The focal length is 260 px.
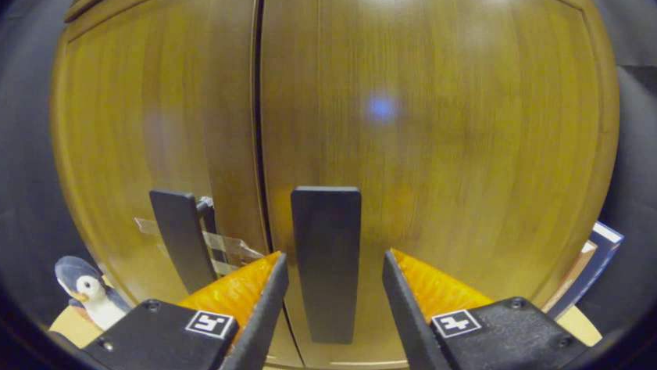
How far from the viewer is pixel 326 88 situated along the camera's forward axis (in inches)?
4.27

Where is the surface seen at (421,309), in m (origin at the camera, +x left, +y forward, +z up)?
(-0.034, 0.080, -0.055)

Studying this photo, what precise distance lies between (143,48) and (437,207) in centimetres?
21.1

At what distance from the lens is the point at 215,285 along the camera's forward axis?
9.7 centimetres

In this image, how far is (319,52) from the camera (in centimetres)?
10.3

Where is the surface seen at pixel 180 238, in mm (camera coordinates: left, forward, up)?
(70, 102, -31)

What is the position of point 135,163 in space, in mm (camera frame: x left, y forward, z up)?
(129, 131, 11)

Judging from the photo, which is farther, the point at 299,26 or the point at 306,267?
the point at 306,267

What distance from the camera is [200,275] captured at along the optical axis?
11.2cm

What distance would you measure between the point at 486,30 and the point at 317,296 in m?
0.20

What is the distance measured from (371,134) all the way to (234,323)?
0.11m

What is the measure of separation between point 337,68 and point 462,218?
0.12 meters

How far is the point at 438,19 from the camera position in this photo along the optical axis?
90 mm

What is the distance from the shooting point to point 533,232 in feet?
0.45

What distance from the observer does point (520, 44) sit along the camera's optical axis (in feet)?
0.29

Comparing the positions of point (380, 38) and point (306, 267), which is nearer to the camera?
point (380, 38)

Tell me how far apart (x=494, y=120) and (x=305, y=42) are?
0.357 ft

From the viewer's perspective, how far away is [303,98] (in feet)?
0.36

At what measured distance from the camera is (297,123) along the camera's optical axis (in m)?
0.12

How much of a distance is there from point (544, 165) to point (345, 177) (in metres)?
0.13

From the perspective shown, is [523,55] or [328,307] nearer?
[523,55]
